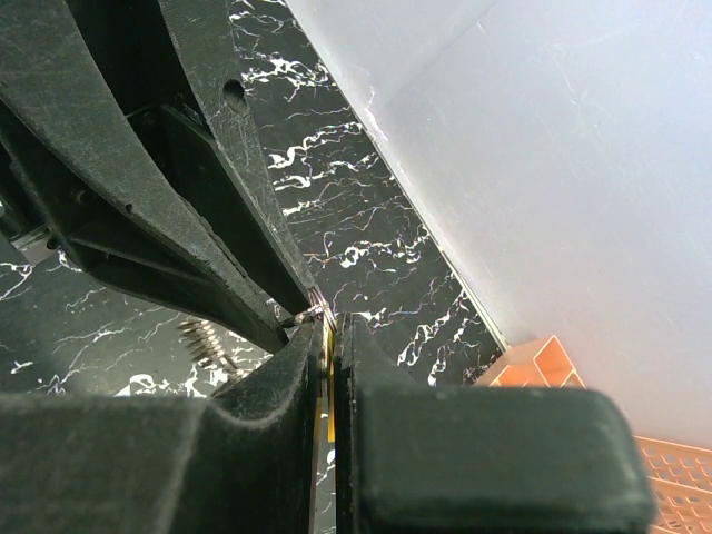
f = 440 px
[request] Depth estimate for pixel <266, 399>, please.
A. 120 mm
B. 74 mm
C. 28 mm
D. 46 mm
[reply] B
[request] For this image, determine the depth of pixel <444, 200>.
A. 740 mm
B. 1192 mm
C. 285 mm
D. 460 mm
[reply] A
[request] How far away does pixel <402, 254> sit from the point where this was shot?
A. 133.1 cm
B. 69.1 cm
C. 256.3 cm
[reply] B
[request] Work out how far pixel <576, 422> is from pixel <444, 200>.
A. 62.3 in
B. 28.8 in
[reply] B
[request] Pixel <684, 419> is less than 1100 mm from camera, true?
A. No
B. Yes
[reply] B
